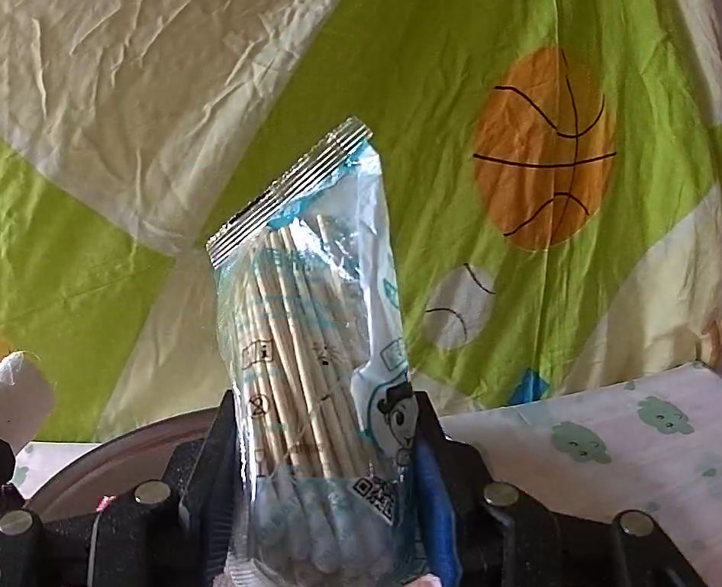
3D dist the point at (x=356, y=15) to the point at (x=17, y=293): 0.350m
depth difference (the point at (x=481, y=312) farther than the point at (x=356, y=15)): 0.087m
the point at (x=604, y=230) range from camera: 0.369m
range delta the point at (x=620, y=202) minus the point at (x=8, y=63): 0.100m
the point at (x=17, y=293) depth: 0.317m
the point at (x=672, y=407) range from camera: 0.349m
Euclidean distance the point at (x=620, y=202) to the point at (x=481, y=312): 0.160m
